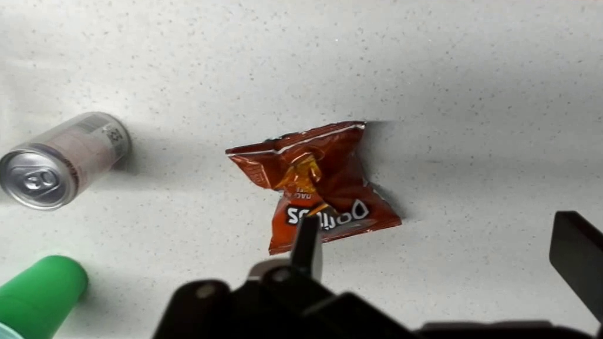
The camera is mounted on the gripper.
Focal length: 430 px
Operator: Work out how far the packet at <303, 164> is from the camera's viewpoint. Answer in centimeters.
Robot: 37.6 cm.
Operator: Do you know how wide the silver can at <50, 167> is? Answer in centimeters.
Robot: 5.7 cm.
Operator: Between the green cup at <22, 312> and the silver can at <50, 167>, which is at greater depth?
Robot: The green cup.
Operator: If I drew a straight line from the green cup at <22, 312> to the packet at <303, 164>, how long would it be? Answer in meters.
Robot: 0.299 m.
